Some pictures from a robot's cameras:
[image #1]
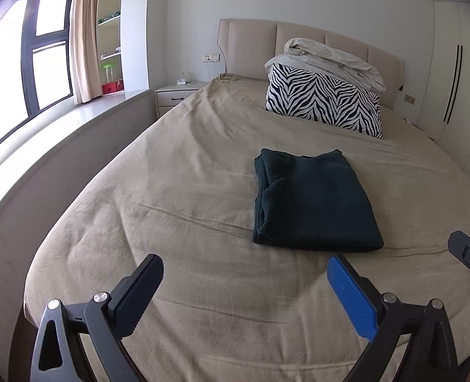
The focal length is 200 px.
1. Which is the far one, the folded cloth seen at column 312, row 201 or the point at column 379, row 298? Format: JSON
{"answer": "folded cloth seen at column 312, row 201"}
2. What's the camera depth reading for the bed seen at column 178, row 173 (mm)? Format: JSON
{"answer_mm": 419}
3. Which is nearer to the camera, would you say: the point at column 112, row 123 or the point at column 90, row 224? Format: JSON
{"answer": "point at column 90, row 224"}
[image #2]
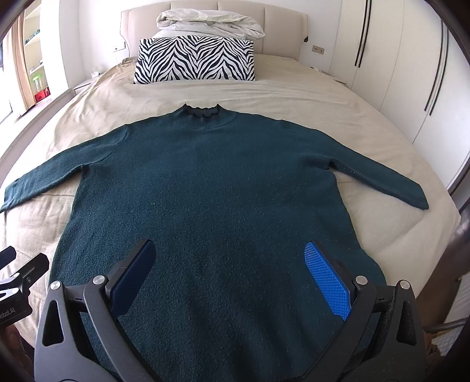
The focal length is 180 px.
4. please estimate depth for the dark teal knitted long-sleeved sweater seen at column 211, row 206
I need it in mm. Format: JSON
{"answer_mm": 246}
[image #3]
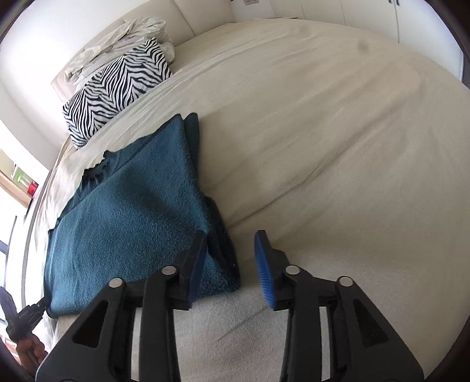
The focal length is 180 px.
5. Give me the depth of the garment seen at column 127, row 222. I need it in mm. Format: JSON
{"answer_mm": 192}
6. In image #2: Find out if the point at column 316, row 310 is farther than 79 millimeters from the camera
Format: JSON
{"answer": true}
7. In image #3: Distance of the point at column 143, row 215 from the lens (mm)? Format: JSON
{"answer_mm": 187}
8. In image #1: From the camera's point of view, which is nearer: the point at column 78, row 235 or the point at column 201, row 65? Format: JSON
{"answer": "point at column 78, row 235"}
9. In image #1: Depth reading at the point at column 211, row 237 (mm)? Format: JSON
{"answer_mm": 294}
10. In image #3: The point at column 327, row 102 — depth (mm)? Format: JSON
{"answer_mm": 191}
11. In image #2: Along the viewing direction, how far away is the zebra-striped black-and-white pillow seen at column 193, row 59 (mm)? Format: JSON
{"answer_mm": 666}
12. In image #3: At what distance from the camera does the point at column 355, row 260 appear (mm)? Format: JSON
{"answer_mm": 105}
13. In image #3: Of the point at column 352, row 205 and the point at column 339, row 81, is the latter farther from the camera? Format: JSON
{"answer": true}
